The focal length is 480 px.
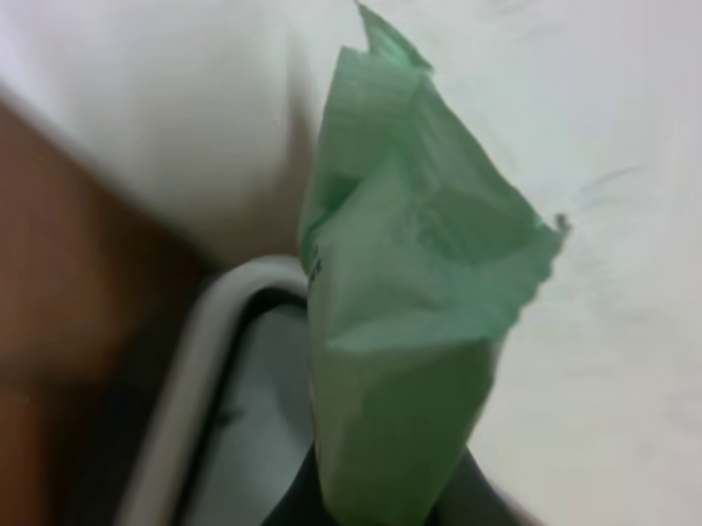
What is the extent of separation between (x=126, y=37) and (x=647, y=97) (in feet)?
0.55

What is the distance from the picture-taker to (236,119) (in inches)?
6.87

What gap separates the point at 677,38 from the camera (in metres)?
0.12

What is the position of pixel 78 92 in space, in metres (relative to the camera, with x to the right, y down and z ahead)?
(-0.105, -0.066, 0.187)

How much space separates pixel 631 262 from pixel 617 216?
0.88 inches

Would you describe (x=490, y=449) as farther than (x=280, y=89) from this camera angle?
Yes

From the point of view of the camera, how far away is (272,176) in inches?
7.38

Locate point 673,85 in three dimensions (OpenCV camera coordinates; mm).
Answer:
(89, -49, 125)

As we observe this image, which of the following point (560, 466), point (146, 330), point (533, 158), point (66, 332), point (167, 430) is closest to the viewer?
point (167, 430)

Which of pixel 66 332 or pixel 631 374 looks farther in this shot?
pixel 631 374

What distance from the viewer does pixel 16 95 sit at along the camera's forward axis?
0.19 m

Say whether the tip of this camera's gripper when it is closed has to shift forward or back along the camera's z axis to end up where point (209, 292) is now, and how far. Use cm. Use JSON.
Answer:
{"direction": "forward", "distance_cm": 3.1}

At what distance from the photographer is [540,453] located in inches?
11.16

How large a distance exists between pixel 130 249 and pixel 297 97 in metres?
0.10

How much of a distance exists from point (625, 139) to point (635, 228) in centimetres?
3.6

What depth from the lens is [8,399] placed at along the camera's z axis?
156mm

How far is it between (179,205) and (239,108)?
63mm

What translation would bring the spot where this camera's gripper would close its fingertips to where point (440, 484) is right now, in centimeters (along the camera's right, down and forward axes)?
(0.7, -0.6, -3.5)

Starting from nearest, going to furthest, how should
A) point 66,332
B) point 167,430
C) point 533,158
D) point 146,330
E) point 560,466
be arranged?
1. point 167,430
2. point 533,158
3. point 66,332
4. point 146,330
5. point 560,466

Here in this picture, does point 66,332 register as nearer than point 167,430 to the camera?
No

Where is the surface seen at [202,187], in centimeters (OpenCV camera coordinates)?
(-6.2, -3.2, 20.3)

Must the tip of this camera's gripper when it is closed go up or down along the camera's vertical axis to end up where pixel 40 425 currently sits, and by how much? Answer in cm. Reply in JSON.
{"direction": "down", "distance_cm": 1.9}

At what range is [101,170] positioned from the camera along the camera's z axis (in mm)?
204

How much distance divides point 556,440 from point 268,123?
234 millimetres

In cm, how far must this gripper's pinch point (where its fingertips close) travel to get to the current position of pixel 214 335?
5.0

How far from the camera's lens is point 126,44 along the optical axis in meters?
0.17

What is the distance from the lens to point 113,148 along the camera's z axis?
202 mm
